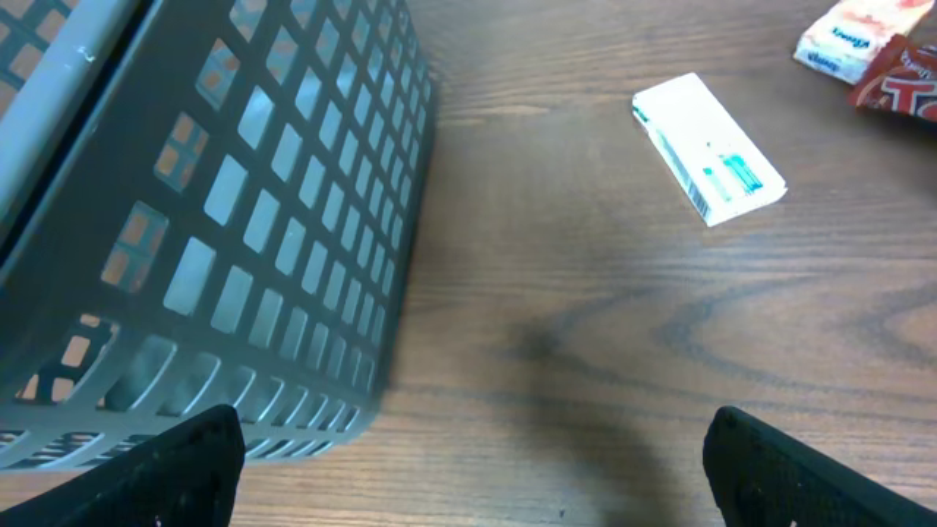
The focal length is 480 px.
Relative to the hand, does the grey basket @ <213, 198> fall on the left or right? Left, that's it.
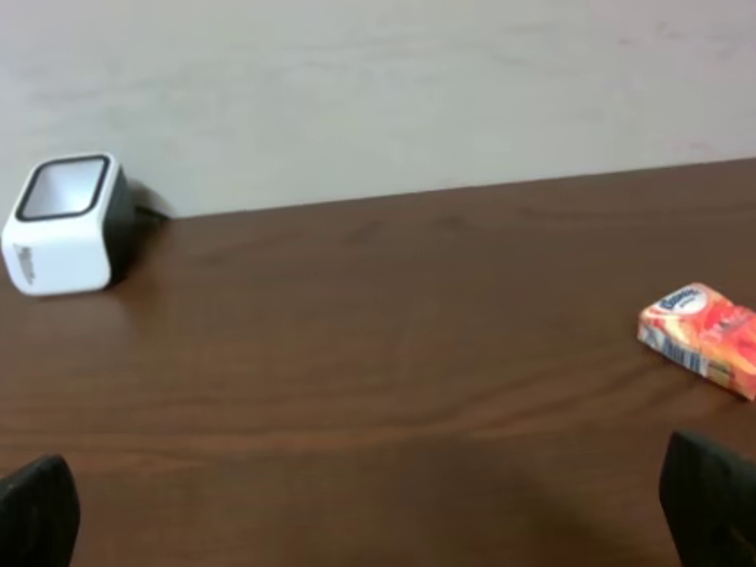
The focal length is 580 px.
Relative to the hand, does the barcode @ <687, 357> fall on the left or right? Right, that's it.
